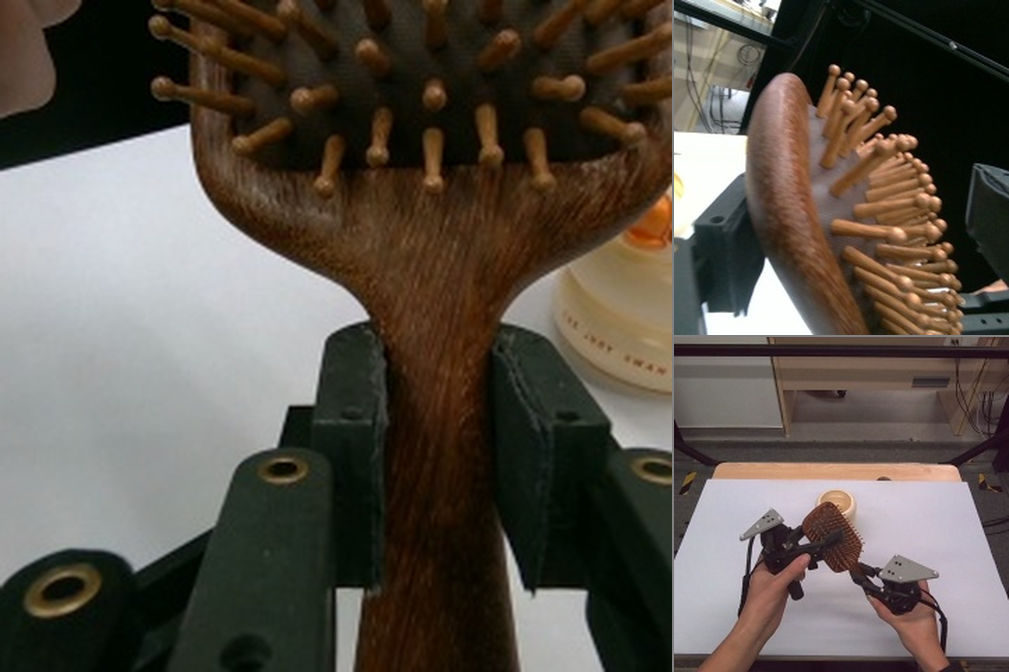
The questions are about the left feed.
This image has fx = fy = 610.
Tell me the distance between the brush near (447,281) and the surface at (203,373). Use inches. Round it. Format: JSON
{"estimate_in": 9}
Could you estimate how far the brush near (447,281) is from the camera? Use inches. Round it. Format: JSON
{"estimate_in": 3}
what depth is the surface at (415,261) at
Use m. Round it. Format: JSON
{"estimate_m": 0.09}
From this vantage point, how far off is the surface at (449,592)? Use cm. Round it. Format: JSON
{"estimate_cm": 8}
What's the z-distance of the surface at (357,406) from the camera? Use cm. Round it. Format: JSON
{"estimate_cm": 7}
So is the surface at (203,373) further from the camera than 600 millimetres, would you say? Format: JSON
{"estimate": false}
